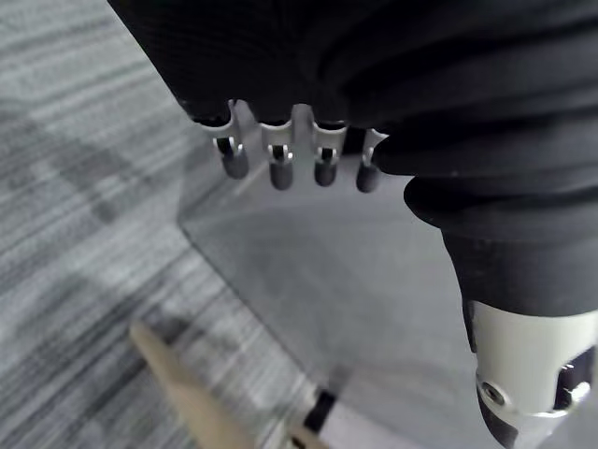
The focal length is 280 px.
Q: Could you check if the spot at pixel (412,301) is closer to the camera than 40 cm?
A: yes
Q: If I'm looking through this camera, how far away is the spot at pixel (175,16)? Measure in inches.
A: Somewhere near 2.8 in.
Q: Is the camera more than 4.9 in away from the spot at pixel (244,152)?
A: yes
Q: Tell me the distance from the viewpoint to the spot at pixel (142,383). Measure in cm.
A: Around 44.0 cm.
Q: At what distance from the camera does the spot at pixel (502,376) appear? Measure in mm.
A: I'd estimate 105 mm.
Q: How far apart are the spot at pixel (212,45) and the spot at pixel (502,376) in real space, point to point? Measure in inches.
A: roughly 5.8 in
